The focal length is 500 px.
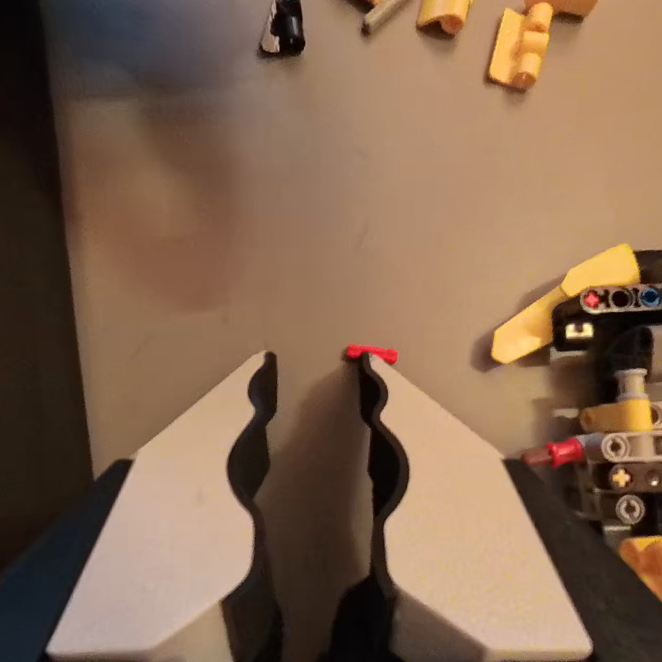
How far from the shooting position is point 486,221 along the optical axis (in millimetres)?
170

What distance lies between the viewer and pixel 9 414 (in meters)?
0.132

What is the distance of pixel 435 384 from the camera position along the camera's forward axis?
0.156 m

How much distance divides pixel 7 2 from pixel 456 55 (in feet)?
0.455

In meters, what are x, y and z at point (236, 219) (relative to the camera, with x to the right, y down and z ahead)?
(-0.030, -0.033, 0.167)

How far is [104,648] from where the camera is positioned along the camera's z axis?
57mm

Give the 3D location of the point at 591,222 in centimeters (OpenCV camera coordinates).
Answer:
(8.4, -3.2, 17.1)

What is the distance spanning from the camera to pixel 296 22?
17.5 cm

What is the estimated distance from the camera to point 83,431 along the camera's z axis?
0.476ft

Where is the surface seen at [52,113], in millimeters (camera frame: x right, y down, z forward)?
(-88, -66, 170)

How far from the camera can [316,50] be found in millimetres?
181

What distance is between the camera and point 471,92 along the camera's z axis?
0.180m

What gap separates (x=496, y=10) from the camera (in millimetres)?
187

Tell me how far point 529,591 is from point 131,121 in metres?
0.174
